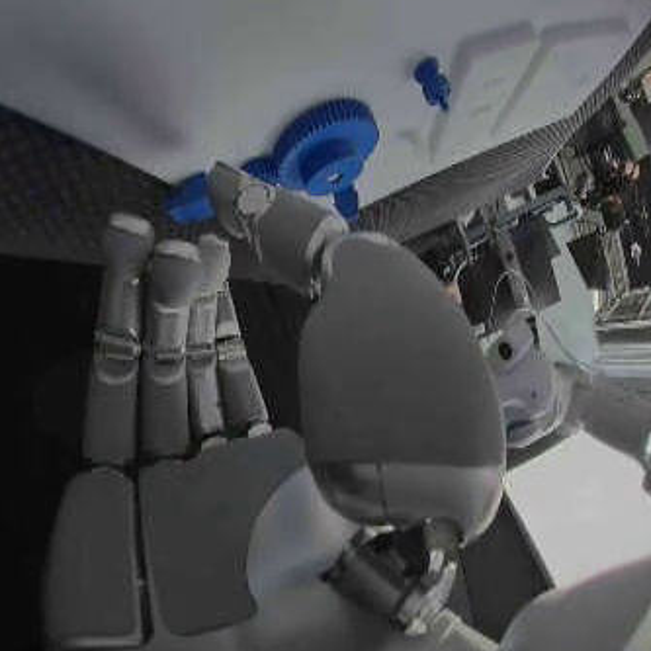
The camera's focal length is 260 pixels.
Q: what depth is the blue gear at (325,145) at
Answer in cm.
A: 12.0 centimeters
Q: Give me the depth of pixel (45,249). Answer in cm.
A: 10.4 centimeters
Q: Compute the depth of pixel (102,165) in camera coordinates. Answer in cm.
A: 8.1 centimeters
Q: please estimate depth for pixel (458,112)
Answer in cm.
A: 14.1 centimeters
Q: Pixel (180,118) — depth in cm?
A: 8.1 centimeters
